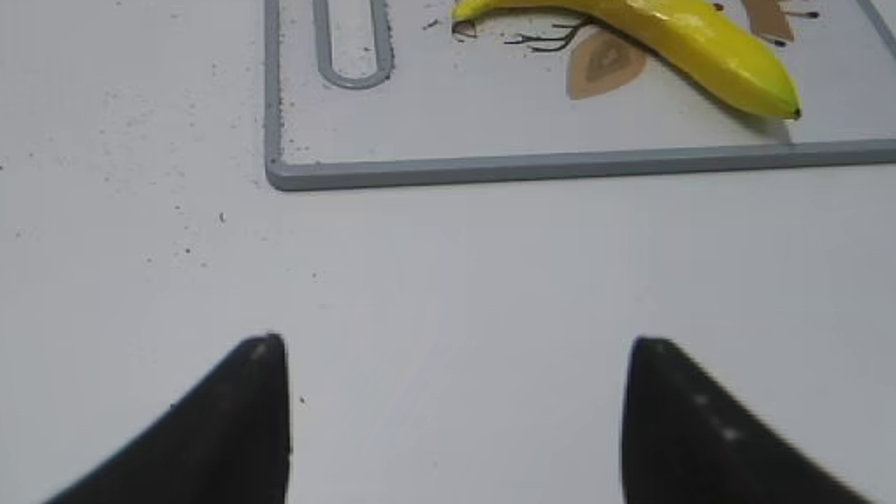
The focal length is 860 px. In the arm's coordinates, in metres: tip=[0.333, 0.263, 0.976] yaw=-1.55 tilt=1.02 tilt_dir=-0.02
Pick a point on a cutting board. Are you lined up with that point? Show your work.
Cutting board: at (614, 155)
Where the gripper would land if it went straight down: below the image
Offset right in the image ≈ 0.099 m
Offset up in the image ≈ 0.227 m
Image right, in the arm's axes = (cos(yaw), sin(yaw)) = (cos(-1.55), sin(-1.55)) = (0.021, -1.000)
Image up, in the arm's axes = (-sin(yaw), cos(yaw)) = (1.000, 0.021)
Move = offset right * image right + offset up * image up = 0.099 * (0.021, -1.000) + 0.227 * (1.000, 0.021) = (0.229, -0.094) m
Goal = tip + move = (0.333, 0.263) + (0.229, -0.094) = (0.562, 0.169) m
Distance to move = sqrt(0.229^2 + (-0.094)^2) = 0.248 m
Lined up (within 0.02 m)? 0.248 >= 0.02, so no
